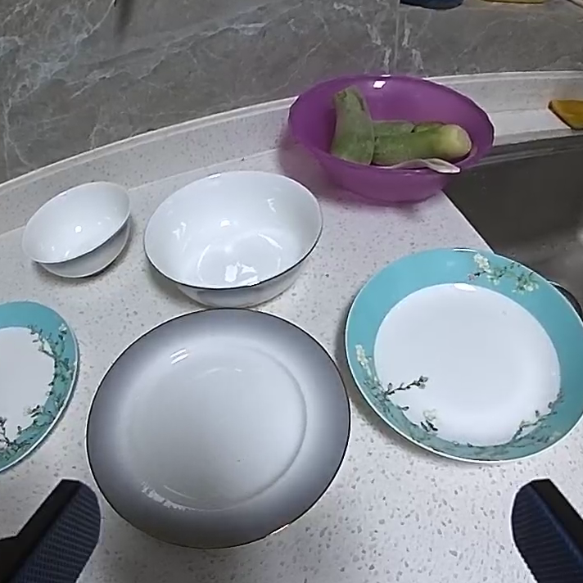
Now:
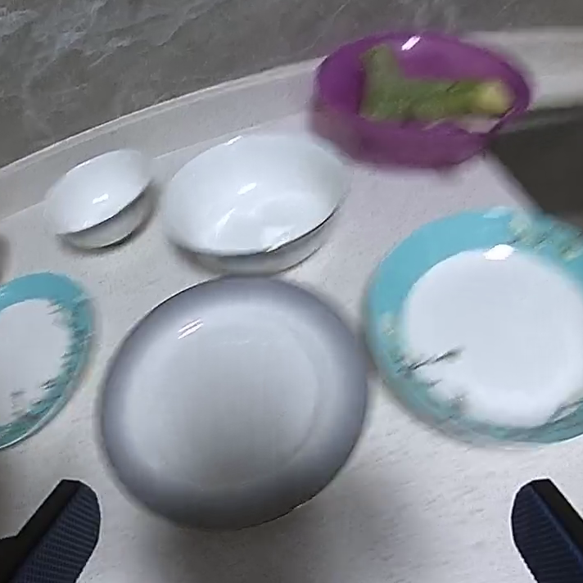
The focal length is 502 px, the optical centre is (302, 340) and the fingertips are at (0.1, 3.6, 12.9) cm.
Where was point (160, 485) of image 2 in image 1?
[152, 507]
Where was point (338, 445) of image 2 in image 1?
[323, 465]
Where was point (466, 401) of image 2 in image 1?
[436, 423]
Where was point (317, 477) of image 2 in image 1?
[305, 496]
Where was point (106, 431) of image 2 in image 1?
[97, 456]
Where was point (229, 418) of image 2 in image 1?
[218, 441]
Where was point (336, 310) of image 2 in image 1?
[315, 341]
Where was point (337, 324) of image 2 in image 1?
[317, 354]
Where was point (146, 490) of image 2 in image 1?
[139, 513]
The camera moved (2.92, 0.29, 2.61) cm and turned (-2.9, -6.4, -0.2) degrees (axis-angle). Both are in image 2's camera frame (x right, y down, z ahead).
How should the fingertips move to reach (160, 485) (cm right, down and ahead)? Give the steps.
Match in image 1: (152, 507)
Lens distortion: large, but it has little effect on this depth
Corrected for the turn = (152, 507) rotated by (2.9, 6.4, 0.2) degrees = (213, 475)
Shift in x = 213 - 160 = 53 px
Pixels from centre = 213 - 302 = -89 px
Depth = (focal length * move right - pixels from centre * move ahead) / shift = (502 * 2.92 - (-89) * 2.61) / 53 = (1465.84 - (-232.29)) / 53 = 1698.13 / 53 = 32.0 cm
Right of the camera ~ -9.7 cm
Down from the camera ~ 9.8 cm
Offset = (right, down, depth) - fingertips = (-9.7, 9.8, 32.0) - (0.1, 3.6, 12.9) = (-9.8, 6.2, 19.1) cm
If I closed now, would that point be between the fingertips? no
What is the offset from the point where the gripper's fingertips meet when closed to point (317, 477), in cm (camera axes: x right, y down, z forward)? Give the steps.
Match in image 1: (305, 496)
Lens distortion: small
Corrected for the turn = (305, 496) rotated by (2.9, 6.4, 0.2) degrees = (360, 470)
Shift in x = 360 - 317 = 43 px
Pixels from centre = 360 - 302 = 58 px
Depth = (focal length * move right - pixels from centre * move ahead) / shift = (502 * 2.92 - 58 * 2.61) / 43 = (1465.84 - 151.38) / 43 = 1314.46 / 43 = 30.6 cm
Right of the camera ~ 0.9 cm
Down from the camera ~ 8.6 cm
Offset = (right, down, depth) - fingertips = (0.9, 8.6, 30.6) - (0.1, 3.6, 12.9) = (0.8, 5.0, 17.7) cm
If I closed now, would that point be between the fingertips? no
